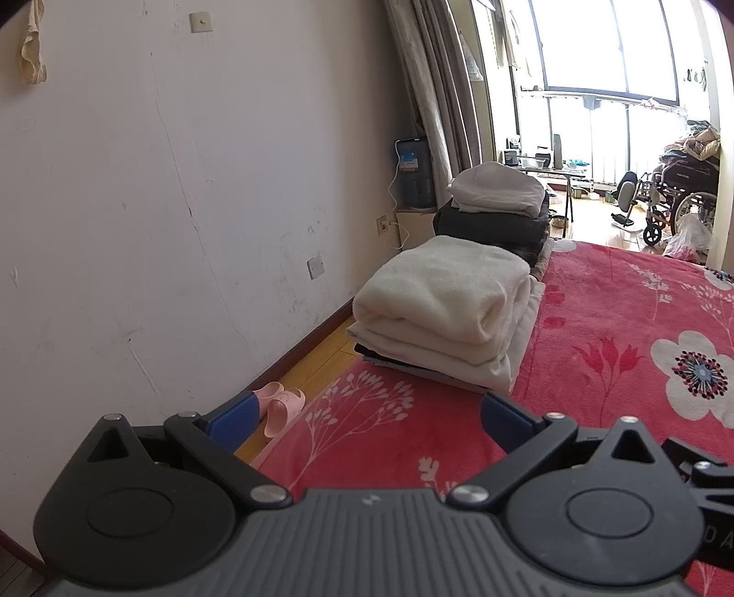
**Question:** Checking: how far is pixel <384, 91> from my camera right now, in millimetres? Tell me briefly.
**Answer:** Along the camera's viewing axis, pixel <384, 91> is 1622 millimetres out.

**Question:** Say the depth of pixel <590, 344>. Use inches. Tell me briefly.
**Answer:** The range from the camera to pixel <590, 344> is 21.5 inches.

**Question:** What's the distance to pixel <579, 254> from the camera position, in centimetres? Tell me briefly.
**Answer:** The range from the camera to pixel <579, 254> is 82.6 centimetres.

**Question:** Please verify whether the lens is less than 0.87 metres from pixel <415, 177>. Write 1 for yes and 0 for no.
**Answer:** 0

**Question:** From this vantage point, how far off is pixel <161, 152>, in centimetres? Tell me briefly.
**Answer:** Pixel <161, 152> lies at roughly 84.5 centimetres from the camera.

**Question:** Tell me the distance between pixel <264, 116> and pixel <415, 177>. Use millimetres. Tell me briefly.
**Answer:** The distance separating pixel <264, 116> and pixel <415, 177> is roughly 902 millimetres.

